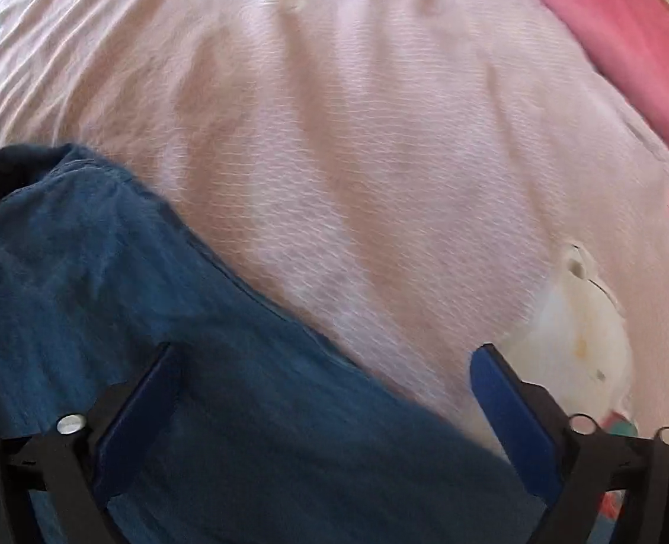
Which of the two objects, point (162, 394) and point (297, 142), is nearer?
point (162, 394)

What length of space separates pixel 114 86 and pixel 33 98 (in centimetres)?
5.6

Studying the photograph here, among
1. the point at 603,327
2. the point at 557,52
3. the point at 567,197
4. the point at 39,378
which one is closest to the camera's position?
the point at 39,378

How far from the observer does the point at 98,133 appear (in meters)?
0.131

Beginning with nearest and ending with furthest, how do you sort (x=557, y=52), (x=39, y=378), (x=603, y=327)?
(x=39, y=378) → (x=603, y=327) → (x=557, y=52)

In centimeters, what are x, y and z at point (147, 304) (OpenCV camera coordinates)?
(-6.0, 1.1, 10.6)

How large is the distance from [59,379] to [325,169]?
129 millimetres

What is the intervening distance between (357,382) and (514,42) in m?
0.257

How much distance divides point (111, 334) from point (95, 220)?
41mm

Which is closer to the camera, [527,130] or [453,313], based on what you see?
[453,313]

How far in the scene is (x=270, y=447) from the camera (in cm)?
10.3

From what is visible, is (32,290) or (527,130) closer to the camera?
(32,290)

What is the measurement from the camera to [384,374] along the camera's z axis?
119 mm

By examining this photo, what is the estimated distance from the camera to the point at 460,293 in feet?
0.435

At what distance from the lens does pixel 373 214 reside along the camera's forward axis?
0.138 m

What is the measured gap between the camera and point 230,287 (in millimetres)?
112

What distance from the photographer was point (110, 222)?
10.7 cm

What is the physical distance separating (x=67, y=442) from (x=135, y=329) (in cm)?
5.3

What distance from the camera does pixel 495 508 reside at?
0.105 metres

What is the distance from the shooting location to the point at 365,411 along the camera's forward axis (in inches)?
4.32

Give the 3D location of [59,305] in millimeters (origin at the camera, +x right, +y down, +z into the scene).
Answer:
(-94, 13, 98)

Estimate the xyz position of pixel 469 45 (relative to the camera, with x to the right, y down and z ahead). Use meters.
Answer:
(0.089, -0.145, 0.191)

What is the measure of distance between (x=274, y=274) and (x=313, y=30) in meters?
0.145
